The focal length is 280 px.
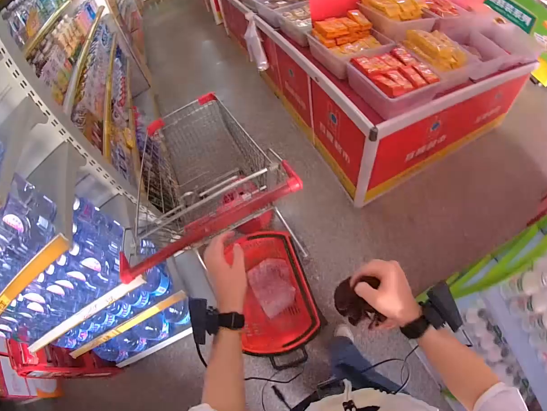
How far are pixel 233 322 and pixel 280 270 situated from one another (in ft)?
3.355

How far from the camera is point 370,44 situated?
3.292 ft

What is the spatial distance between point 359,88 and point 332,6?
1.375ft

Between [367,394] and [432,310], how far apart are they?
24.6 centimetres

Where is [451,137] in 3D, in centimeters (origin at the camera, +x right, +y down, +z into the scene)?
(100.3, -40.1, 131.4)

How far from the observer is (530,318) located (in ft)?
1.181

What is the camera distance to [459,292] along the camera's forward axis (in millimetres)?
577

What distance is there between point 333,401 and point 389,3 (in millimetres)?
1383

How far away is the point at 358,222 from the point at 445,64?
3.062 ft

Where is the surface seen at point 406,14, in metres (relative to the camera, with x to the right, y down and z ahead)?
(0.561, -0.887, 0.937)

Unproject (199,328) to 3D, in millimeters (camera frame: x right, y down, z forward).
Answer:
(-115, 178, 371)

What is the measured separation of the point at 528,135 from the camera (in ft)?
4.187

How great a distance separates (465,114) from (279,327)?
5.273 ft

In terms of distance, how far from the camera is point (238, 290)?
415mm

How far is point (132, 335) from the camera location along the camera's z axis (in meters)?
1.028

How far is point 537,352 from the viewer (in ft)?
1.126

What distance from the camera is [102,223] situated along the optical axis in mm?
739

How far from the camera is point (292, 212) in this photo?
157.6 centimetres
